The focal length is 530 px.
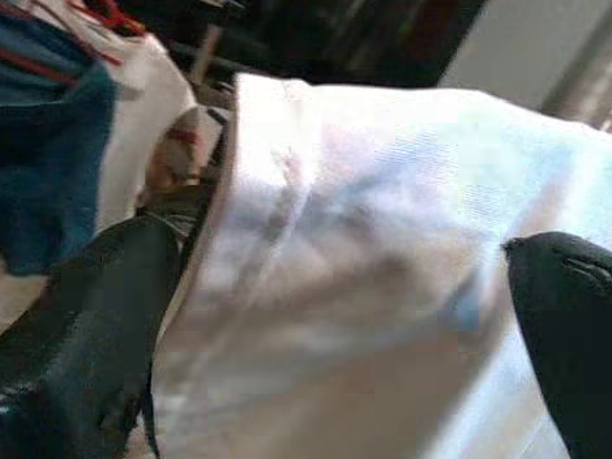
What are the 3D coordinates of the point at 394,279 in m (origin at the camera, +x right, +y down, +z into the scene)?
(0.017, 0.010, 0.102)

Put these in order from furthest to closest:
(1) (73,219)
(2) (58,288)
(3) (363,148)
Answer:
1. (1) (73,219)
2. (3) (363,148)
3. (2) (58,288)

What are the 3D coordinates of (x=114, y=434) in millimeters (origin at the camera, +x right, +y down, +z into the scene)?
(-26, 28, 73)

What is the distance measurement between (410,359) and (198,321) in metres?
0.045

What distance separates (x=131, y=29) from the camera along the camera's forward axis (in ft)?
2.508

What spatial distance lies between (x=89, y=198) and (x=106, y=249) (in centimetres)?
71.9

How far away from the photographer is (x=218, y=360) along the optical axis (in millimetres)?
100

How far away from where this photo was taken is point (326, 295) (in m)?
0.100

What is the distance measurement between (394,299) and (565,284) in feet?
0.102

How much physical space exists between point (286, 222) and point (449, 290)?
0.127 ft

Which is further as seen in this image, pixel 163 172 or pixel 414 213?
pixel 163 172

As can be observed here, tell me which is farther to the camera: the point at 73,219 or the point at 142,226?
the point at 73,219

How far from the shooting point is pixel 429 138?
0.328 ft

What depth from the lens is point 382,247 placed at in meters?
0.097

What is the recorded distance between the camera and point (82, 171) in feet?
2.396

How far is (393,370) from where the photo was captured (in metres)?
0.112

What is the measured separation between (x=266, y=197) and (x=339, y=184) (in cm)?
1.4

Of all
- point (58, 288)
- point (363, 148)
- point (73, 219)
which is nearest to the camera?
point (58, 288)

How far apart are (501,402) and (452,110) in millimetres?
65

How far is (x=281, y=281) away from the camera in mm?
95

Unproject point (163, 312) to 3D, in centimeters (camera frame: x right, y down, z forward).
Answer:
(-2.5, 1.5, 9.2)

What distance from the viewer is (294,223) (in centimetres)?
9.0

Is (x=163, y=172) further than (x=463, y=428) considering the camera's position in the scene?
Yes
